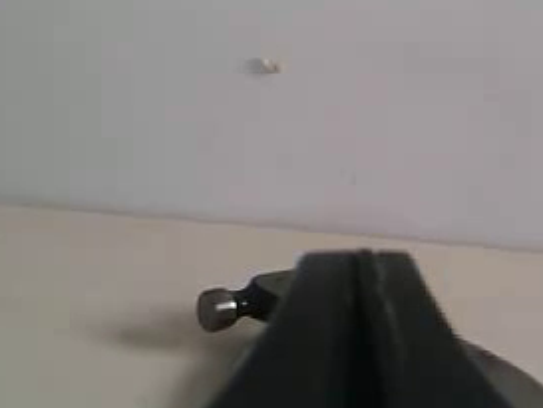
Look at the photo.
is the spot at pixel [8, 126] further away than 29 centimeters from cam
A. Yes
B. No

A. Yes

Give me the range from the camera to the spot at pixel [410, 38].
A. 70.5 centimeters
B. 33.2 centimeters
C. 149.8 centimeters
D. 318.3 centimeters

A. 70.5 centimeters

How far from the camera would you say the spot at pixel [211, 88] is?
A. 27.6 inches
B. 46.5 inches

A. 27.6 inches

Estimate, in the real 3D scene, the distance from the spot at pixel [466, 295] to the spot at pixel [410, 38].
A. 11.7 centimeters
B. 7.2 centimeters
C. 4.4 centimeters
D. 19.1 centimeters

D. 19.1 centimeters

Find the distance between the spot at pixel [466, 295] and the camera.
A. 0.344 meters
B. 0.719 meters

B. 0.719 meters

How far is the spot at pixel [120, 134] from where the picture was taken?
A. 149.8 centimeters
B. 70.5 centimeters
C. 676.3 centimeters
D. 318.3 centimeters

B. 70.5 centimeters

